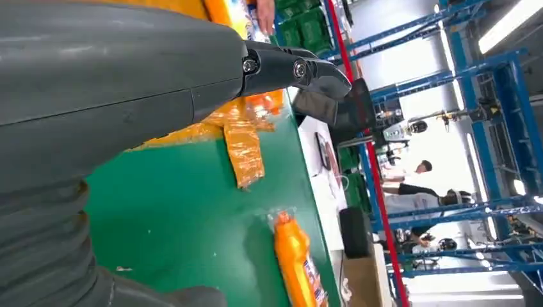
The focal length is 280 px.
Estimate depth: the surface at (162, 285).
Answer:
32.7 cm
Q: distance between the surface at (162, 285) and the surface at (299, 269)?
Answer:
30.6 cm
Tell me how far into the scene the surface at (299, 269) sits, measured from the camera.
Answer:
56.0 cm
